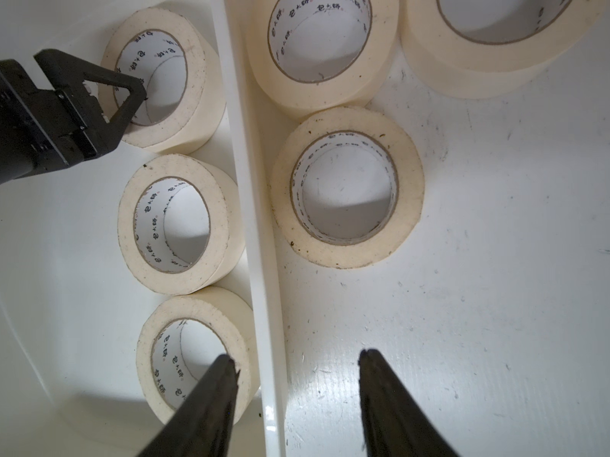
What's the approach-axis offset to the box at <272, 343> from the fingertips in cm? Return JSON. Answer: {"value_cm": 4.3}
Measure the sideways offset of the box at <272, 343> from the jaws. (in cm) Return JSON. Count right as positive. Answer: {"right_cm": -1.2}
